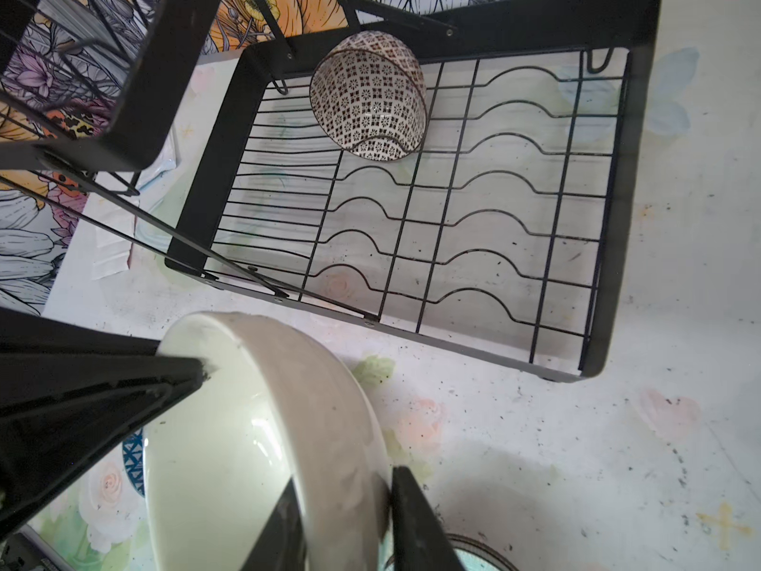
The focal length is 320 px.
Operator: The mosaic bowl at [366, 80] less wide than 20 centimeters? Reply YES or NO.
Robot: YES.
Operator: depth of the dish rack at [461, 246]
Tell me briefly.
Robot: The camera is 30.2 centimeters from the dish rack at [461, 246].
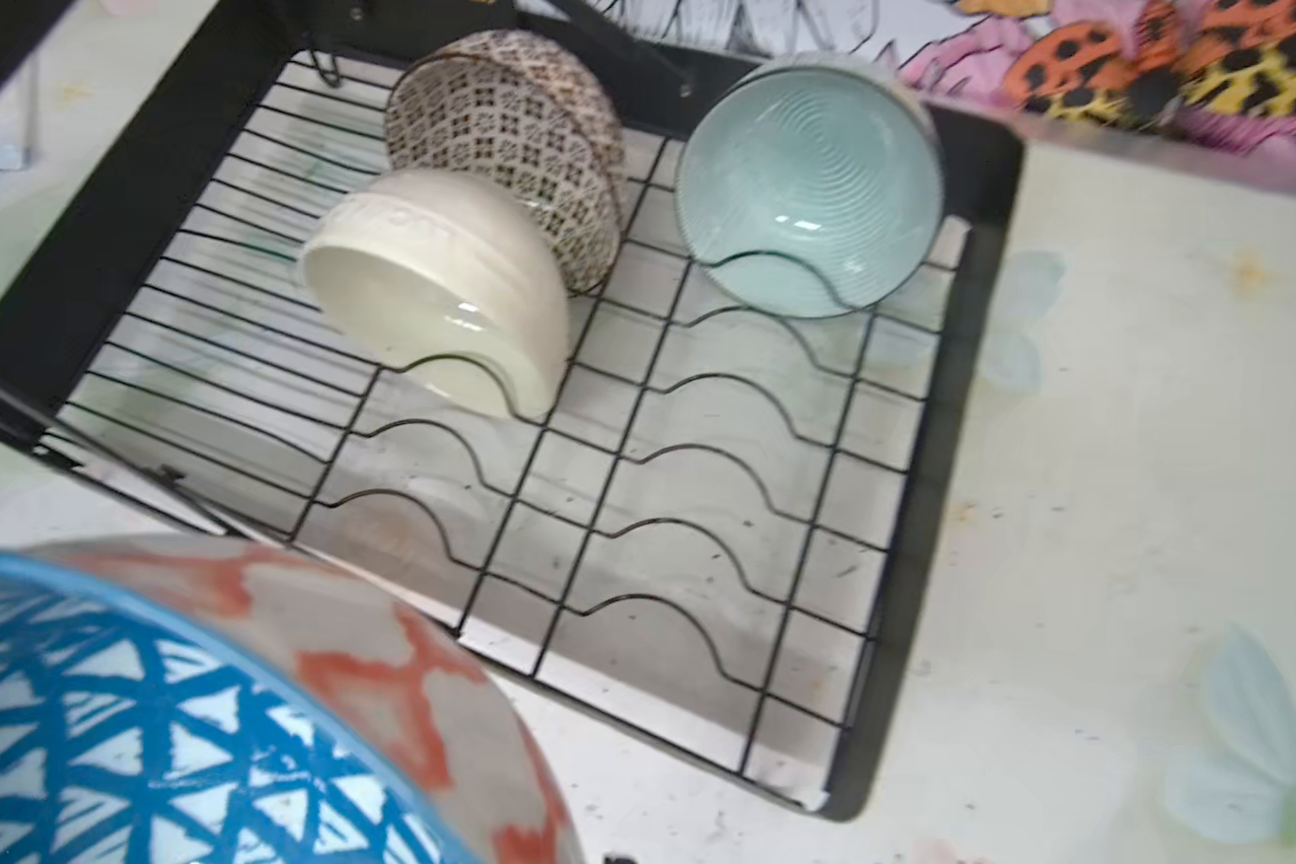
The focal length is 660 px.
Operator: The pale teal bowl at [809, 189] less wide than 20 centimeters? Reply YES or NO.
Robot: YES.
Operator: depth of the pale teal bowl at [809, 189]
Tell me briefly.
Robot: The camera is 30.4 centimeters from the pale teal bowl at [809, 189].
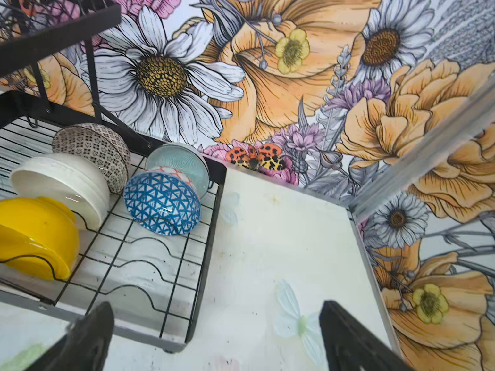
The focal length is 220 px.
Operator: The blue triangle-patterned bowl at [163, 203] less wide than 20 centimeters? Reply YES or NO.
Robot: YES.
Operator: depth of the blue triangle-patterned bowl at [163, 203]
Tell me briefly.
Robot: The camera is 32.1 centimeters from the blue triangle-patterned bowl at [163, 203].
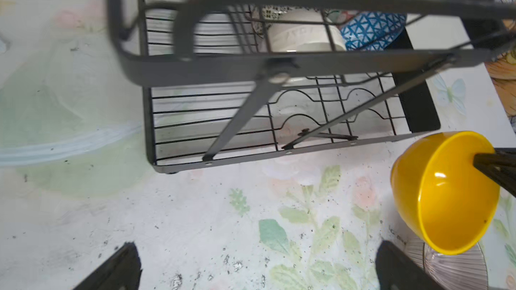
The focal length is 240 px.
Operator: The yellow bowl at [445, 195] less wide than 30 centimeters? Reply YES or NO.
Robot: YES.
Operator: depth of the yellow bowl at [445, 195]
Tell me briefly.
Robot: The camera is 26.6 centimeters from the yellow bowl at [445, 195].
